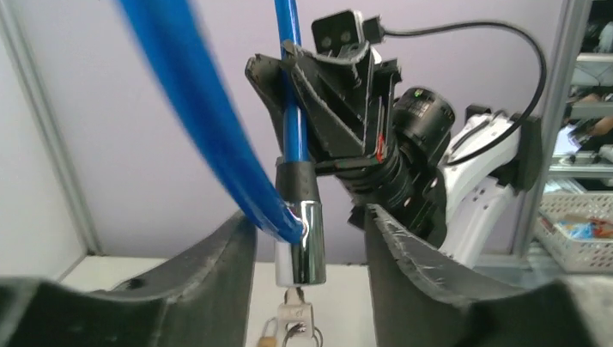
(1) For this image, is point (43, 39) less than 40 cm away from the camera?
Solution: No
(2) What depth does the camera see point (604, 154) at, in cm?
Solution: 115.8 cm
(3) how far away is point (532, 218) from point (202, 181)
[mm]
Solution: 719 mm
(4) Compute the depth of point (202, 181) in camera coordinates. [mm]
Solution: 838 mm
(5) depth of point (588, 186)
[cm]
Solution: 108.3 cm
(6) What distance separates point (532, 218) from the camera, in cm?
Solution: 76.1 cm
